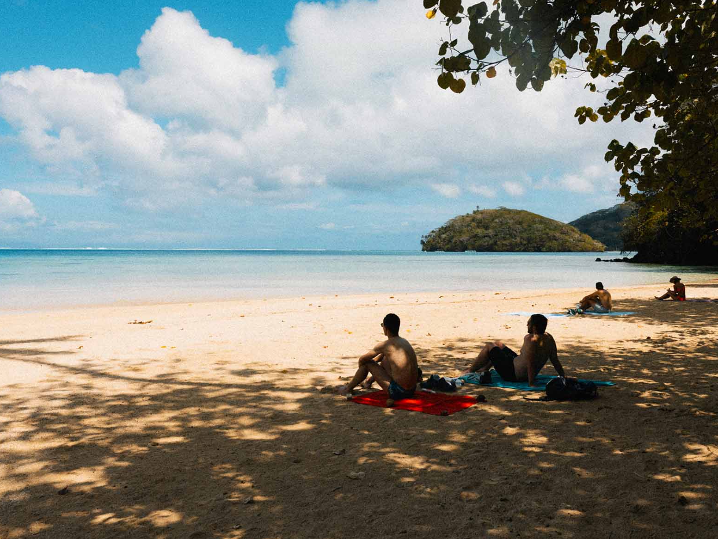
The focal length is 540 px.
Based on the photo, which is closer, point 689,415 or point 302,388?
point 689,415

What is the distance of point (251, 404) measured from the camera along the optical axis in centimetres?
746

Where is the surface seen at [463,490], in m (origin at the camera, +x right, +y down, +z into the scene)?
(0.91, 1.92, 4.71)

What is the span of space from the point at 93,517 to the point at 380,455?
2652mm

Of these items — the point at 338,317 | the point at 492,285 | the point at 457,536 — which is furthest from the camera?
the point at 492,285

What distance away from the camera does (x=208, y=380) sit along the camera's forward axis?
350 inches

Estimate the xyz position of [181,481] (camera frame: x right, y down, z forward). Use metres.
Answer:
(-1.63, 1.94, 4.91)

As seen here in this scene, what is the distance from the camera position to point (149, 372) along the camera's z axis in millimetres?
9452

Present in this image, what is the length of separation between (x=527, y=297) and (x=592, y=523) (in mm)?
22570

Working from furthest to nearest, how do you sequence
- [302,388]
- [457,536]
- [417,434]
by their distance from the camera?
[302,388]
[417,434]
[457,536]

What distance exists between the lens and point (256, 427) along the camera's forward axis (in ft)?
21.2

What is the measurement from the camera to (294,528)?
4.10 metres

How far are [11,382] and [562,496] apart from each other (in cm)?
849

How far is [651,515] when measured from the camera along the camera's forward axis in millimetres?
4229

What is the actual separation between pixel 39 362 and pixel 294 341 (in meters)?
5.24

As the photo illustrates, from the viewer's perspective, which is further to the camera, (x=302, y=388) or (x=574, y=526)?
(x=302, y=388)

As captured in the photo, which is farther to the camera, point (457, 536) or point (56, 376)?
point (56, 376)

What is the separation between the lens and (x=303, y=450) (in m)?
5.69

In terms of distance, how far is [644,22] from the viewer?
577 centimetres

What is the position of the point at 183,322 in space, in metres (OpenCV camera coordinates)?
(-5.46, 1.66, 16.67)

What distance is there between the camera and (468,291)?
32.2m

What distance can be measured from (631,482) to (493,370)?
15.7ft

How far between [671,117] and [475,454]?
6.15 m
